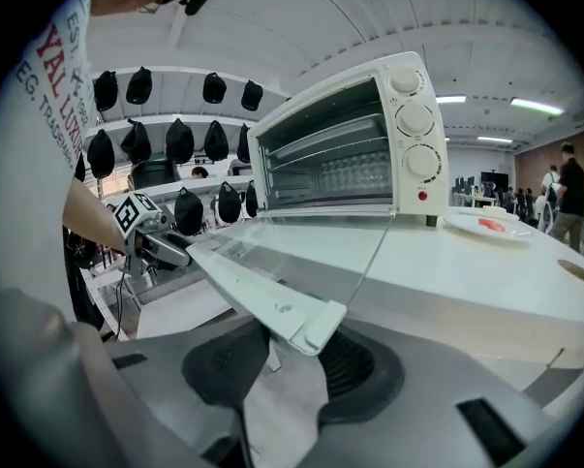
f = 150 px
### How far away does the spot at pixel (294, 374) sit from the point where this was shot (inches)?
The spot at pixel (294, 374) is at a depth of 21.7 in.

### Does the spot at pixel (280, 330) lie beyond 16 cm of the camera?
no

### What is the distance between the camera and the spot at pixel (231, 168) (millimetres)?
The spot at pixel (231, 168) appears at a camera distance of 1241 mm.

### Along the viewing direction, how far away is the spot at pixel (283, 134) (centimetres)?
Relative to the camera, the spot at pixel (283, 134) sits at a depth of 35.1 cm.

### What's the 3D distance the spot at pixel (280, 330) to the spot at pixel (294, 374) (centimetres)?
The distance separating the spot at pixel (280, 330) and the spot at pixel (294, 374) is roughly 80.3 cm.

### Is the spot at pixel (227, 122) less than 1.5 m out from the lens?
yes

